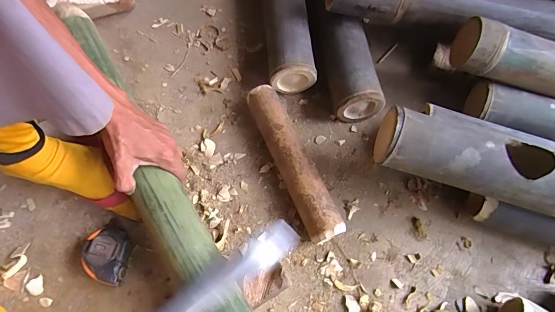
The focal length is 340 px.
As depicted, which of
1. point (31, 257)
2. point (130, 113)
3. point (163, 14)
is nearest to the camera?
point (130, 113)

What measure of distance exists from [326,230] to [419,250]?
0.150 meters

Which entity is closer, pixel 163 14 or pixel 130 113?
pixel 130 113

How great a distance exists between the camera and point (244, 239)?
1.641ft

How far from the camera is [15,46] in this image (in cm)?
23.0

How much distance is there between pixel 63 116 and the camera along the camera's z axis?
298 mm

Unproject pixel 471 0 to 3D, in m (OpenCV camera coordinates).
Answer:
(0.295, -0.236, 0.522)

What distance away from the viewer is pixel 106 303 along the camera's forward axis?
0.453 m

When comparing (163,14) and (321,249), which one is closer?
(321,249)

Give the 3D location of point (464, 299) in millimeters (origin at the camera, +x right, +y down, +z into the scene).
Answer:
(258, 199, 474)

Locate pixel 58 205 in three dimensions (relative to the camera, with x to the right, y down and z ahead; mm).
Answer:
(-320, 72, 499)

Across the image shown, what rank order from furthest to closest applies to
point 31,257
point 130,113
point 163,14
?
point 163,14 > point 31,257 > point 130,113

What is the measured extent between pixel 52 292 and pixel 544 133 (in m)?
0.713

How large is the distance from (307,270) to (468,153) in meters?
0.259

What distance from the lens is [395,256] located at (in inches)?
19.49

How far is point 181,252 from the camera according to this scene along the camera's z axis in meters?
0.405

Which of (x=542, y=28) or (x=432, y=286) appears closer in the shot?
(x=432, y=286)

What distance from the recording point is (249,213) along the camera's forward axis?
1.684ft

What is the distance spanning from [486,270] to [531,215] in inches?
3.88

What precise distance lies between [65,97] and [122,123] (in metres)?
0.135

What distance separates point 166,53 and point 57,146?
0.273m

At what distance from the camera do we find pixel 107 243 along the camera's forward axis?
455 mm

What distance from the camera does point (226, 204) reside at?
518mm
